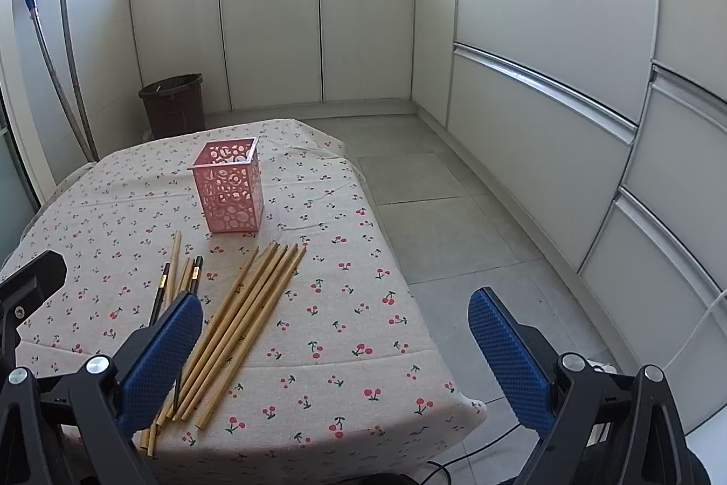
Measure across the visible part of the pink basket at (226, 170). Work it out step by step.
True size ≈ 12.2 cm
Opposite edges: (222, 140), (231, 231)
Size in pixels = √((231 - 222)² + (231 - 140)²) = 91 px
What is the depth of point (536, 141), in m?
0.656
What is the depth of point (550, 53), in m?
0.545
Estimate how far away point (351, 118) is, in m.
1.489
